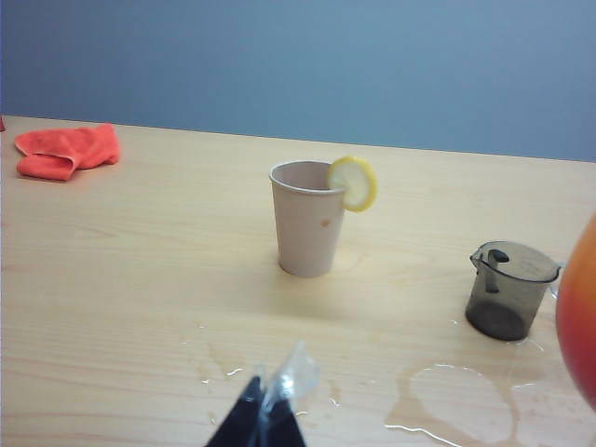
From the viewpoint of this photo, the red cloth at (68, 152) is 22.7 inches away.
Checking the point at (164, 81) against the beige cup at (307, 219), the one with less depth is the beige cup at (307, 219).
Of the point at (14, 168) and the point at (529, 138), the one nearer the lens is the point at (14, 168).
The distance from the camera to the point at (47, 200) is 19.6 inches.
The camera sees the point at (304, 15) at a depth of 26.5 inches.
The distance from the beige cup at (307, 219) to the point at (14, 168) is 18.0 inches.
